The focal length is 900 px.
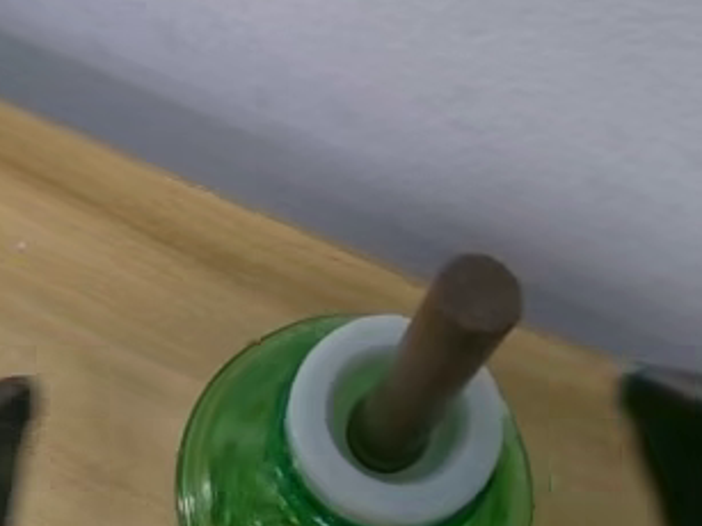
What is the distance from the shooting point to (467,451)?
93mm

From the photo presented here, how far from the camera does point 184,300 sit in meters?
0.145

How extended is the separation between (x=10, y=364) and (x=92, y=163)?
3.9cm

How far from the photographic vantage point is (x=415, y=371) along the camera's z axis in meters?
0.080

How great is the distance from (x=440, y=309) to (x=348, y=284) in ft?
0.256

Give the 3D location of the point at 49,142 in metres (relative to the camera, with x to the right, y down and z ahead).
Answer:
(-0.054, -0.021, 0.155)

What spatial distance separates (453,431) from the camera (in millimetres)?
93

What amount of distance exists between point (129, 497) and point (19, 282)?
0.041 meters

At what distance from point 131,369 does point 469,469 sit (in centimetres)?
6.5

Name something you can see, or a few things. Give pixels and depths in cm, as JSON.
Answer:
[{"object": "green liquid bottle", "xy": [351, 515], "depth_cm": 8.8}, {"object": "brown wick", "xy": [440, 351], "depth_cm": 7.5}]

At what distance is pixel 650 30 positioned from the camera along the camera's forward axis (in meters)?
0.171

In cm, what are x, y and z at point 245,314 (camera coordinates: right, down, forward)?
(-1.7, 0.9, 14.5)

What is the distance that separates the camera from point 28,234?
0.146 metres

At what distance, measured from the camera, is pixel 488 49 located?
187mm

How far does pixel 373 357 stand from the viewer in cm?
9.4
